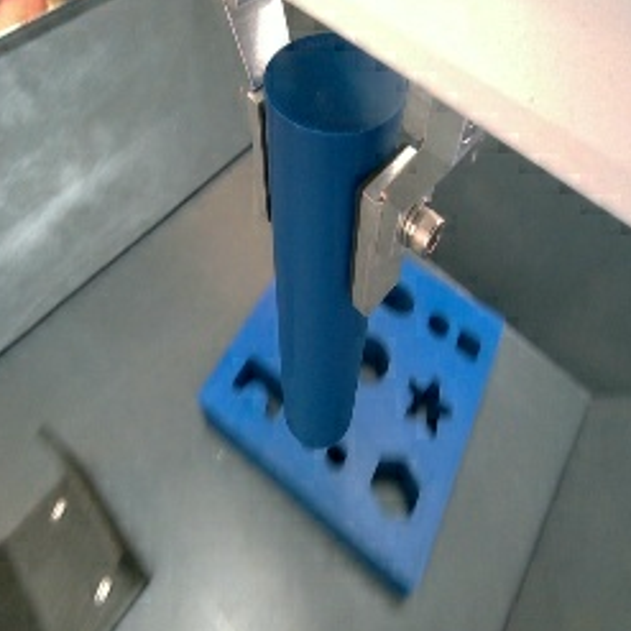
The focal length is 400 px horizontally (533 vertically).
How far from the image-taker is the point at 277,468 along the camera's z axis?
1.144 ft

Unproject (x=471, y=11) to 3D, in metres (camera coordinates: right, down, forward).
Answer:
(0.026, -0.038, 0.066)

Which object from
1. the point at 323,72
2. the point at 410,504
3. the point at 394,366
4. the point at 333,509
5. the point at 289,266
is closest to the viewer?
the point at 323,72

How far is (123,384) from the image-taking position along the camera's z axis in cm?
43.1

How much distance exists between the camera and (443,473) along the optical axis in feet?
1.150

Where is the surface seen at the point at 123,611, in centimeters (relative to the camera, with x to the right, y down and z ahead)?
(-16.4, 19.1, 33.5)

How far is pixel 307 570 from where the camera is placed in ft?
1.179

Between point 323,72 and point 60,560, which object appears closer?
point 323,72

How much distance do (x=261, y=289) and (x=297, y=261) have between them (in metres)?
0.359

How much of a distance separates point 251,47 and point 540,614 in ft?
1.261

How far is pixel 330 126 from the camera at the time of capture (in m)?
0.104

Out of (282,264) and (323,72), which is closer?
(323,72)

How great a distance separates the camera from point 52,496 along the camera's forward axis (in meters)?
0.372

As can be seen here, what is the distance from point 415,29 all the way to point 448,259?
45.2 cm

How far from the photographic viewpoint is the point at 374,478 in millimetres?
392

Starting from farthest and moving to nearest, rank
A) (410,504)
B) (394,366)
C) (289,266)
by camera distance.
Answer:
(394,366)
(410,504)
(289,266)

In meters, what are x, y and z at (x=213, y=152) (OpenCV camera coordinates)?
(-0.146, -0.176, 0.566)

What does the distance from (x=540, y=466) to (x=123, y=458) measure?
16.63 inches

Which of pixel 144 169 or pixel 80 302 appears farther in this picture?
pixel 144 169

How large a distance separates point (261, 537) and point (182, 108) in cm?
43.0

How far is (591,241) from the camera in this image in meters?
0.386

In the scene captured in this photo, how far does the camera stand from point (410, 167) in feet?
0.353

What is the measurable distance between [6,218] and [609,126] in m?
0.551
